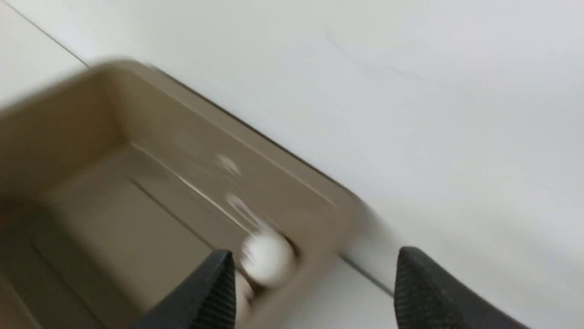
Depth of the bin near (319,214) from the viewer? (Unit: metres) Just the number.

0.30

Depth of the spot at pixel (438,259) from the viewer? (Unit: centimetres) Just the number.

28

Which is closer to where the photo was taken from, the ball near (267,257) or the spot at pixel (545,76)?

spot at pixel (545,76)

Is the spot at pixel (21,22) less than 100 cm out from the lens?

yes

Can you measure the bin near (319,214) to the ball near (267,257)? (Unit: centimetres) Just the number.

5

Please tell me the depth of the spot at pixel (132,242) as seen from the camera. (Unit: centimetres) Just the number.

36

